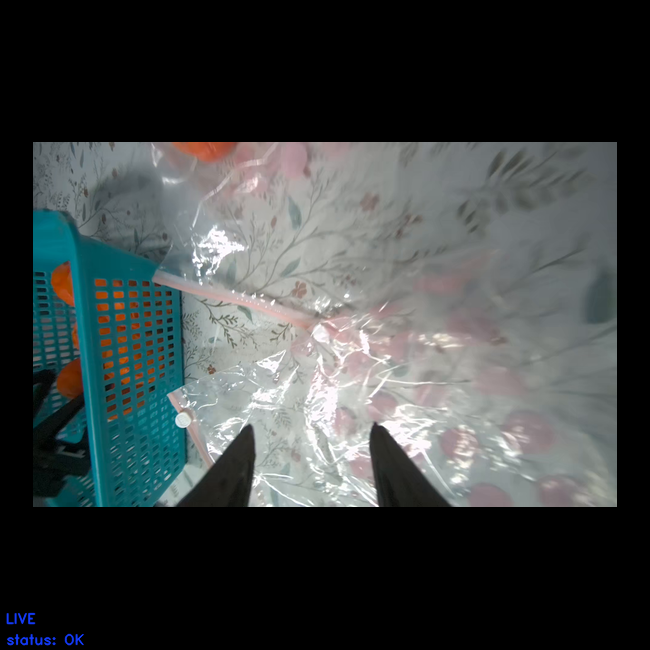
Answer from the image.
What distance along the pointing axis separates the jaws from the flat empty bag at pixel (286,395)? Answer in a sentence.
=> The forward offset of the flat empty bag at pixel (286,395) from the gripper's fingertips along the gripper's pointing direction is 10.1 centimetres.
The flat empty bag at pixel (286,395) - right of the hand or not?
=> no
